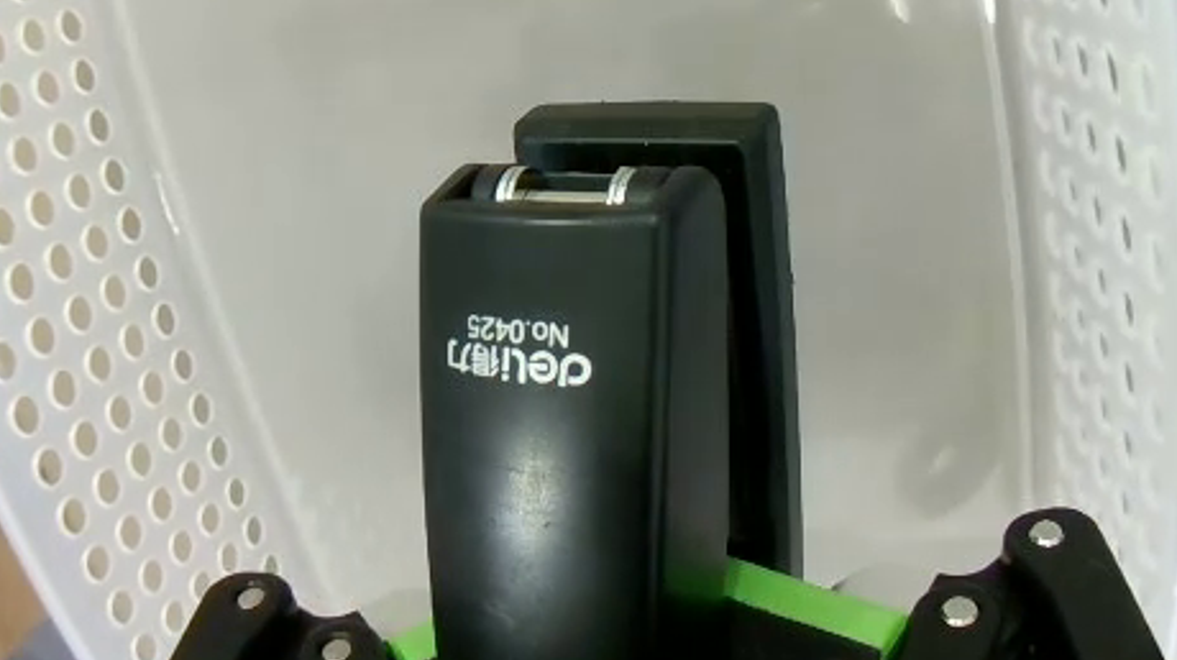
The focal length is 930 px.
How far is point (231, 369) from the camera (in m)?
0.22
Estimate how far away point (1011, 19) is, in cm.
15.4
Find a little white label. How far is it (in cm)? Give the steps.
Position in the image: (502, 349)
Endpoints: (448, 346), (586, 356)
Apparent size = sqrt((586 - 448)^2 + (356 - 346)^2) = 138 px
Physical size: about 1.4 cm
Distance from the camera = focal length * physical size / apparent size = 930 * 1.4 / 138 = 9.4 cm
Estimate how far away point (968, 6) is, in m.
0.16
